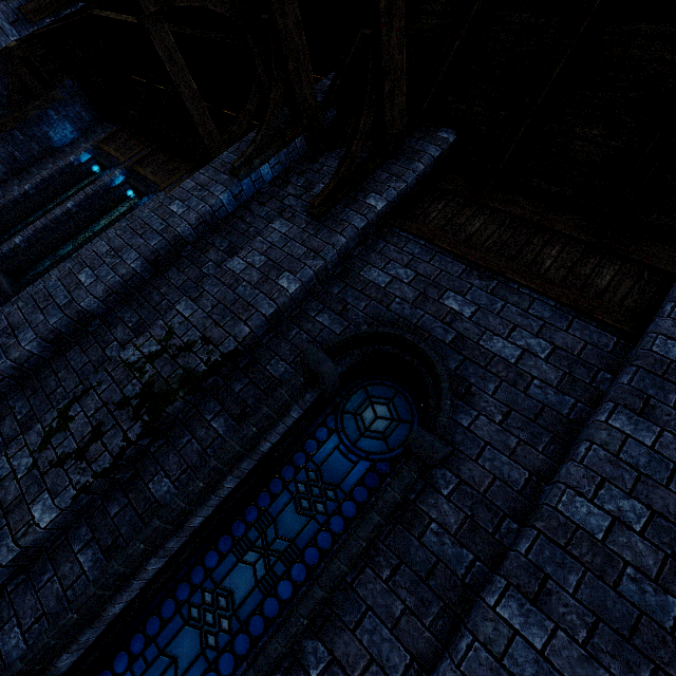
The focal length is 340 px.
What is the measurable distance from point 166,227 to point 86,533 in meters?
3.58

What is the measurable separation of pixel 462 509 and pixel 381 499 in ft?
2.13

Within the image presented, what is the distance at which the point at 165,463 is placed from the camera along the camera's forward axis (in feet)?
10.5

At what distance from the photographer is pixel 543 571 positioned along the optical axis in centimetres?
210

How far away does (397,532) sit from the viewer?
2.58 m

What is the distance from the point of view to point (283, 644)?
7.09ft

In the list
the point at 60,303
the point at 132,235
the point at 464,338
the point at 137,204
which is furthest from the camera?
the point at 137,204

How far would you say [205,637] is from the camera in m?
2.84

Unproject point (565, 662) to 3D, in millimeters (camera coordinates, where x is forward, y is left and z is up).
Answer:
(1889, -1272, -1815)

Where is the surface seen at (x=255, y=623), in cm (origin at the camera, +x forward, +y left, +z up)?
(283, 69, -239)

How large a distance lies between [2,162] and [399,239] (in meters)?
17.4

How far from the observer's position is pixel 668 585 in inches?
77.5

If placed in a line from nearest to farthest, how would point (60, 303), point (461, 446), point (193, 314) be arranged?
point (461, 446), point (193, 314), point (60, 303)

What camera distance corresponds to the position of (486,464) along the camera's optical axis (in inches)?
107

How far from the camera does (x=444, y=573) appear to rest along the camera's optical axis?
2.41 metres

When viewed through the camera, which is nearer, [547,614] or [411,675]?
[547,614]

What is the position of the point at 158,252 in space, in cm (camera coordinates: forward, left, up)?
(448, 238, 113)

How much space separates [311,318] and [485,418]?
1987mm

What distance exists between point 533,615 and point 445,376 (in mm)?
1587

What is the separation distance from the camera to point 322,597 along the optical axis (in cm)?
227

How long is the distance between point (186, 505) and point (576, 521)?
2.87 meters

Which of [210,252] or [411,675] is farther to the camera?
[210,252]

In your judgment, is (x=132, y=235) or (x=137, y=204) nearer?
(x=132, y=235)
